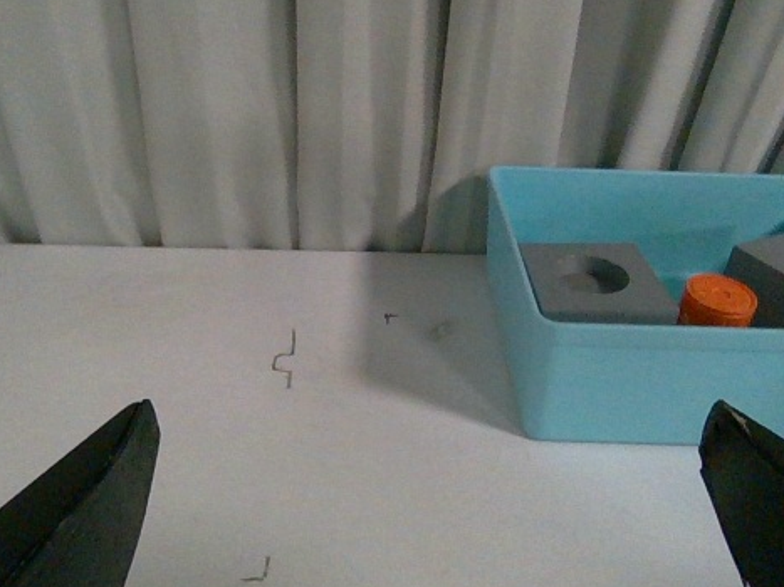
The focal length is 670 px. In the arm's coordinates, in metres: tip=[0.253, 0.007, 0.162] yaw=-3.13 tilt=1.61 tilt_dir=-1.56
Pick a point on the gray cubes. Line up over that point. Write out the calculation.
Gray cubes: pixel (593, 282)
Where the gripper would land: below the image
Error right in the image ≈ 0.173 m
Error up in the image ≈ 0.346 m
Image right, in the arm's axes = (cos(yaw), sin(yaw)) = (cos(-3.13), sin(-3.13)) = (-1.000, -0.012)
Image up, in the arm's axes = (-sin(yaw), cos(yaw)) = (0.012, -1.000)
Move = error right × image right + error up × image up = 0.173 × (-1.000, -0.012) + 0.346 × (0.012, -1.000) = (-0.169, -0.348) m
Goal = tip + move = (0.253, 0.007) + (-0.169, -0.348) = (0.084, -0.341) m
Distance to move = √((-0.169)² + (-0.348)²) = 0.387 m
Lined up before moving (within 0.02 m)? 0.387 ≥ 0.02, so no
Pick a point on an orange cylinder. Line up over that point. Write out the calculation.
Orange cylinder: pixel (721, 299)
Where the gripper would land: below the image
Error right in the image ≈ 0.246 m
Error up in the image ≈ 0.307 m
Image right, in the arm's axes = (cos(yaw), sin(yaw)) = (cos(-3.13), sin(-3.13)) = (-1.000, -0.012)
Image up, in the arm's axes = (-sin(yaw), cos(yaw)) = (0.012, -1.000)
Move = error right × image right + error up × image up = 0.246 × (-1.000, -0.012) + 0.307 × (0.012, -1.000) = (-0.242, -0.310) m
Goal = tip + move = (0.253, 0.007) + (-0.242, -0.310) = (0.011, -0.303) m
Distance to move = √((-0.242)² + (-0.310)²) = 0.393 m
Lined up before moving (within 0.02 m)? 0.393 ≥ 0.02, so no
